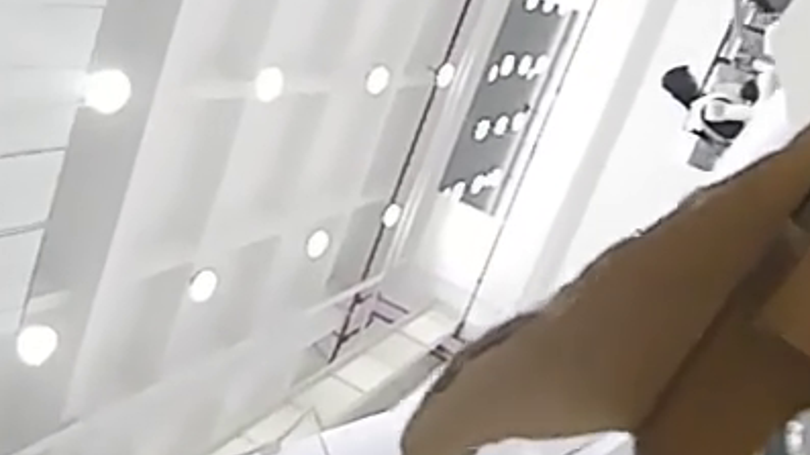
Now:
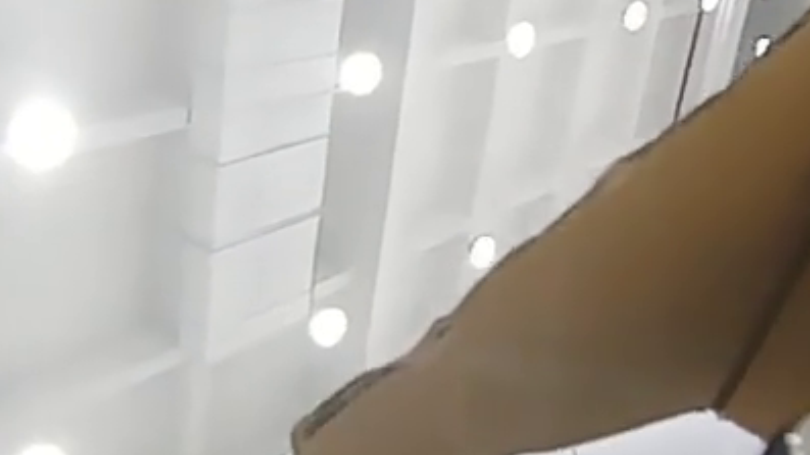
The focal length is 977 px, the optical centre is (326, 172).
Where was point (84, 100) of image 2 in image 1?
out of view
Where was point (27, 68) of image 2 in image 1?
out of view
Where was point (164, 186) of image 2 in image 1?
out of view
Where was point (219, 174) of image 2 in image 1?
out of view
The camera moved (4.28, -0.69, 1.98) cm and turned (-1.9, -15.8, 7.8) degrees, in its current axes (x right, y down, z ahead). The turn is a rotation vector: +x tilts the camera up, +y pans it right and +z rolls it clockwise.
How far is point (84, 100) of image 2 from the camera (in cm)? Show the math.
In image 1: out of view, so can't triangulate
Estimated depth ≈ 420.0 cm
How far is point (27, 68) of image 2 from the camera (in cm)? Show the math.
In image 1: out of view, so can't triangulate
Estimated depth ≈ 399.8 cm
